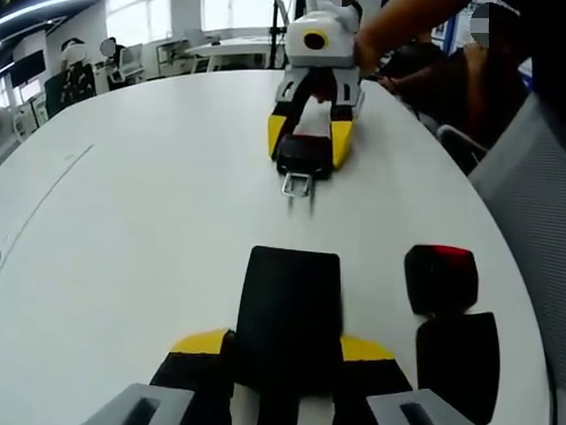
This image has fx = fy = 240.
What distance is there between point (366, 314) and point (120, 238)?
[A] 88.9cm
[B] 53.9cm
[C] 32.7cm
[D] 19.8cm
[D] 19.8cm
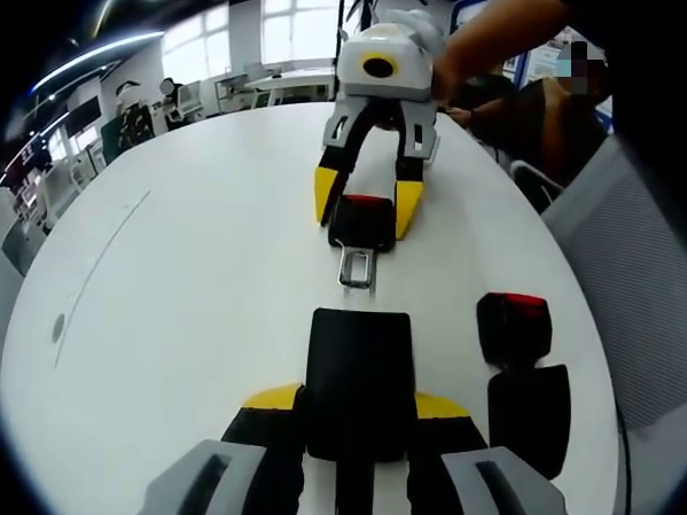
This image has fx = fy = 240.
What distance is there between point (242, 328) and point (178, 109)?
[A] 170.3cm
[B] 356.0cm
[B] 356.0cm
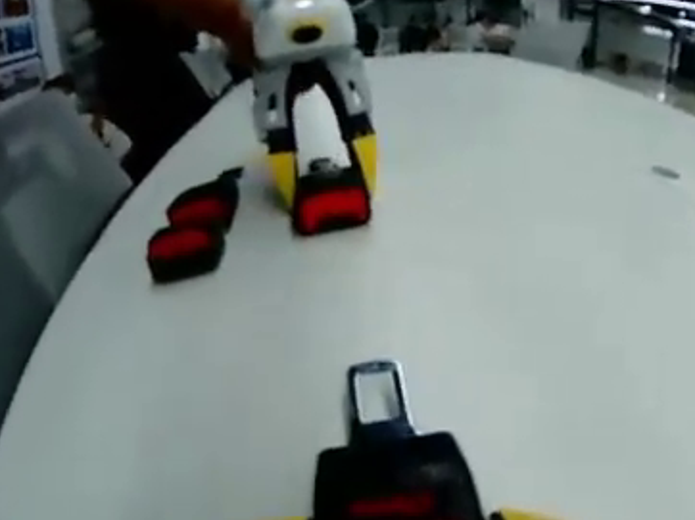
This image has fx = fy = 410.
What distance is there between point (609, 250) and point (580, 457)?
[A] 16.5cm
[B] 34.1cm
[A] 16.5cm
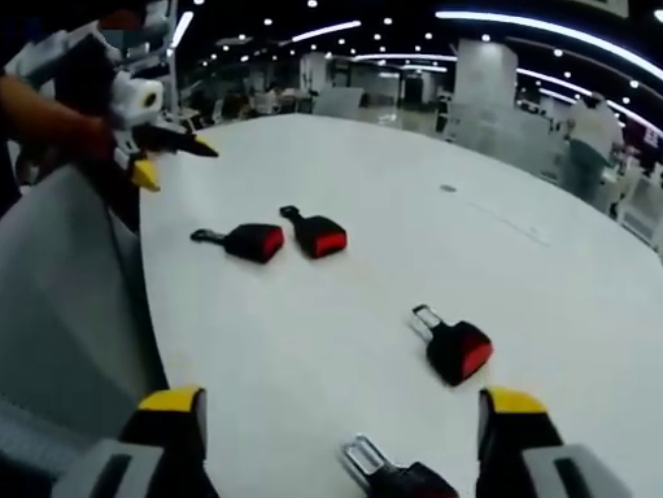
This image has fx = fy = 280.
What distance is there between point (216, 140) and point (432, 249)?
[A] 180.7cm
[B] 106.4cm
[B] 106.4cm
